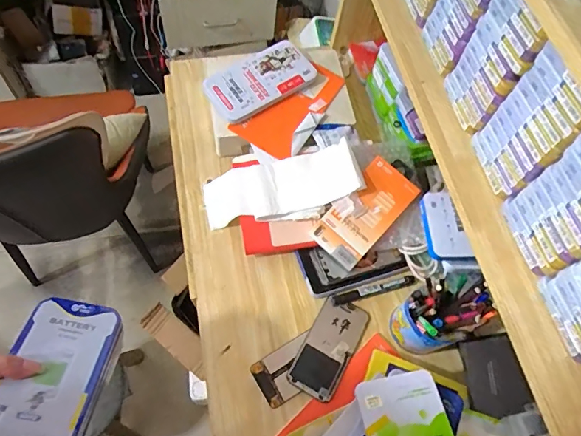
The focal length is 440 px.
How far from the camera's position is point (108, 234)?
1.538m

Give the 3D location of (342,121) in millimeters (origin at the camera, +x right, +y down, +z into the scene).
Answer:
(96, -182, 849)

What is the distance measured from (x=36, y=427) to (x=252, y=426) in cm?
35.7

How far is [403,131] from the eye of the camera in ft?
2.696

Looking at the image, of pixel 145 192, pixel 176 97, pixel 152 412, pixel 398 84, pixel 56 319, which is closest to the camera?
pixel 56 319

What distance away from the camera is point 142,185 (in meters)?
1.596

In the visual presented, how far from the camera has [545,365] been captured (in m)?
0.506

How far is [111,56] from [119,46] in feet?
0.195

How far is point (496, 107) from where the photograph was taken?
57.6 cm

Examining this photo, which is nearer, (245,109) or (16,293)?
(245,109)

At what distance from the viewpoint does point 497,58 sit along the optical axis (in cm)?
55.6

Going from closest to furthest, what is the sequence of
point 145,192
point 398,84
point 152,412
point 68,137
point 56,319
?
point 56,319, point 68,137, point 398,84, point 152,412, point 145,192

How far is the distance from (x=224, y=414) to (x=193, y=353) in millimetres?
405

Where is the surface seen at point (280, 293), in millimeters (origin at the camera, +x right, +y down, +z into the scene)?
(-17, 127, 754)

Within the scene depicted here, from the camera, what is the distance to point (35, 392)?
41.8 centimetres

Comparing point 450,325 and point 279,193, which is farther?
point 279,193

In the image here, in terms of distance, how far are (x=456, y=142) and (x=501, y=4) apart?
175 millimetres

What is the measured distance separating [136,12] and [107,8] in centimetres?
16.7

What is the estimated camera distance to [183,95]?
995 millimetres

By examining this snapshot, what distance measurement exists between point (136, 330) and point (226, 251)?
0.769 metres

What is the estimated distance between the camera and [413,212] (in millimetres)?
777

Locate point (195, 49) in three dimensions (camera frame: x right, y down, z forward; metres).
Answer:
(-0.340, -0.600, 1.557)

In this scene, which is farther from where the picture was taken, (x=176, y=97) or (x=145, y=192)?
(x=145, y=192)
